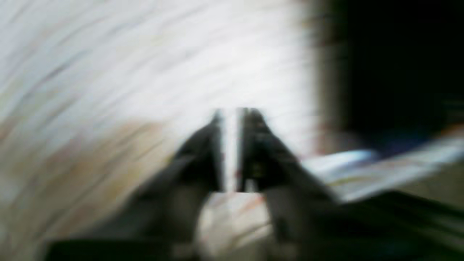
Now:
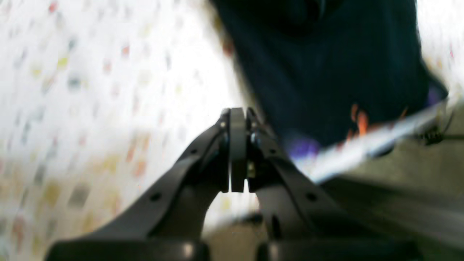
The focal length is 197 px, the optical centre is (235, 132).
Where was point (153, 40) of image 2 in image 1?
[246, 34]
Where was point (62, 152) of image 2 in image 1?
[153, 134]
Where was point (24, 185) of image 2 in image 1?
[116, 160]
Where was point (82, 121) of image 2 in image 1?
[174, 106]
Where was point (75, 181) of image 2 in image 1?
[163, 163]
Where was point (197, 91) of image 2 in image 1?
[283, 89]
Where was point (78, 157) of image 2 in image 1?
[167, 140]
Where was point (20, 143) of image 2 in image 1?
[116, 120]
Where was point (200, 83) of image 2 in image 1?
[287, 82]
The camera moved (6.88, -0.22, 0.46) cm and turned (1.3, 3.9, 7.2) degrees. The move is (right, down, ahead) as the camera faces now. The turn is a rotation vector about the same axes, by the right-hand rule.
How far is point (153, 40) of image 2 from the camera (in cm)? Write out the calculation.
In image 1: (246, 34)
Lens distortion: small
Without the rotation = (246, 34) rotated by (-1.3, -3.9, -7.2) degrees = (221, 40)
Parallax in x = 221 - 153 = 68 px
Pixels from centre = 221 - 235 = -14 px
Depth = (focal length · move right - pixels from centre · move ahead) / parallax = (197 · 6.88 - (-14) · 0.46) / 68 = (1355.36 - (-6.44)) / 68 = 1361.8 / 68 = 20.0 cm
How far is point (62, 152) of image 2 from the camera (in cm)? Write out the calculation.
In image 1: (153, 134)
Lens distortion: small
Without the rotation = (153, 134) rotated by (-1.3, -3.9, -7.2) degrees = (138, 150)
Parallax in x = 138 - 62 = 76 px
Pixels from centre = 138 - 235 = -97 px
Depth = (focal length · move right - pixels from centre · move ahead) / parallax = (197 · 6.88 - (-97) · 0.46) / 76 = (1355.36 - (-44.62)) / 76 = 1399.98 / 76 = 18.4 cm
